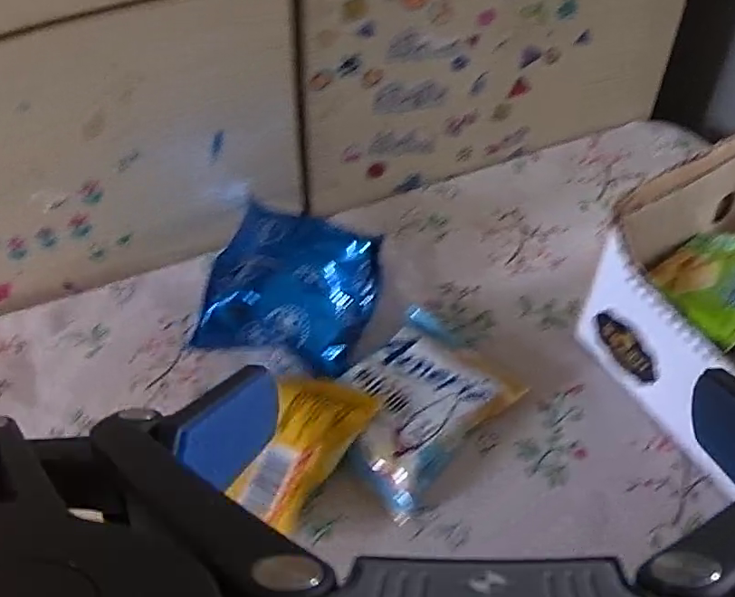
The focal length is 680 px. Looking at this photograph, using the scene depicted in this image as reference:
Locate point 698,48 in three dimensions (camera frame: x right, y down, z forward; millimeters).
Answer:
(266, -202, 471)

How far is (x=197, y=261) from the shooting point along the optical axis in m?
0.369

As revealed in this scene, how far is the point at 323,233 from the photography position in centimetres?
32.0

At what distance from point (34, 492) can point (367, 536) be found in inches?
7.91

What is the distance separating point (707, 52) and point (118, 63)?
0.443 meters

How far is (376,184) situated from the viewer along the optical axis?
1.294 feet

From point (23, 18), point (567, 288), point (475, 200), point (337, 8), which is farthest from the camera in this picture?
point (475, 200)

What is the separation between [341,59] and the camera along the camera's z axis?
0.320 metres

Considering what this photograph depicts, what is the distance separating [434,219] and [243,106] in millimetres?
131

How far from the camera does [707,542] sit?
6.2 centimetres

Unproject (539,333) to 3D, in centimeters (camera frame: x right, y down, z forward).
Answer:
(8.5, 1.8, 32.7)

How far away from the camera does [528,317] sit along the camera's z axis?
33.4cm

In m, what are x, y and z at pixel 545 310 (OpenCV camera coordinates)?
(0.091, 0.007, 0.337)

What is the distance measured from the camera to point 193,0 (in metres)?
0.268

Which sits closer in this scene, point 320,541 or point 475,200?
point 320,541

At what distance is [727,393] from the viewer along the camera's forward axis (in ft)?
0.369

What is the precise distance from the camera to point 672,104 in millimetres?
523

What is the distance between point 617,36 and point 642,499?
11.17 inches

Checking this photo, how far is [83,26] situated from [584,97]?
31.0 cm

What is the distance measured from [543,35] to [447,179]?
0.356 ft

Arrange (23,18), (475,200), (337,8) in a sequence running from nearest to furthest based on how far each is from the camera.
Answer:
1. (23,18)
2. (337,8)
3. (475,200)

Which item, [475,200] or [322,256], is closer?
[322,256]

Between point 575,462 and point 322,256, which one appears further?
point 322,256
